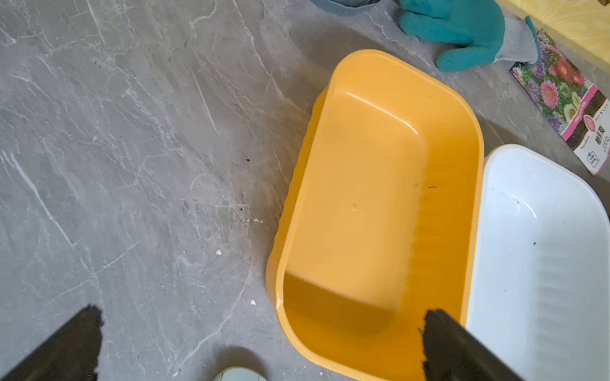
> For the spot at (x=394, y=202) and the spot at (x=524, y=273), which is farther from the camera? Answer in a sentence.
The spot at (x=524, y=273) is deeper.
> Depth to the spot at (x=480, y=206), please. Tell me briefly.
About 32.0 cm.
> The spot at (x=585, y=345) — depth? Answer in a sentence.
Its depth is about 37.9 cm.
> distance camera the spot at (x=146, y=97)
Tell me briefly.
Estimated at 27.1 cm.
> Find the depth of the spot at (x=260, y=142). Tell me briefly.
Roughly 31.1 cm from the viewpoint.
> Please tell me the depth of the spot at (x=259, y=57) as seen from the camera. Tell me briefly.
Maybe 31.9 cm.
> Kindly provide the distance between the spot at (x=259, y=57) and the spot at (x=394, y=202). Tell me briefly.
Roughly 19.7 cm.
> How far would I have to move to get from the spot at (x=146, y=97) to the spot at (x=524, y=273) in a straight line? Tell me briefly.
roughly 44.1 cm
